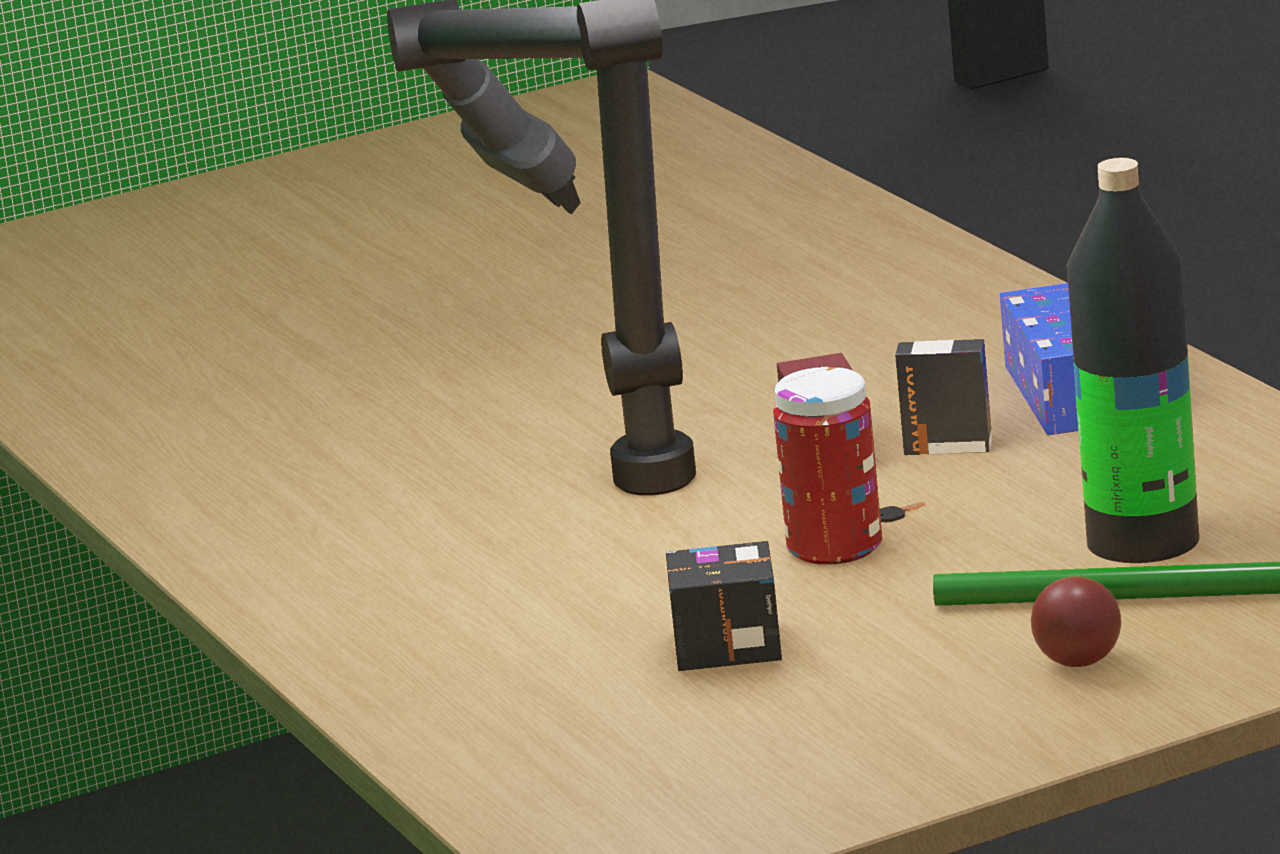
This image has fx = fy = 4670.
The box near <723, 605> lies at a distance from the key near <897, 512> of about 30 cm.
Taking depth into account, the jar near <827, 466> and pixel <591, 211> are 93 cm apart.
Straight-line distance, pixel <261, 580> to pixel <948, 414>: 58 cm.
The vector from pixel <1090, 638> to pixel <80, 317> has a length of 131 cm.
The depth of the key near <897, 512> is 374 cm.
The distance of pixel <1135, 466> from pixel <1023, 135> is about 301 cm.
Along the camera's viewing axis, pixel <948, 414> is 384 cm out.
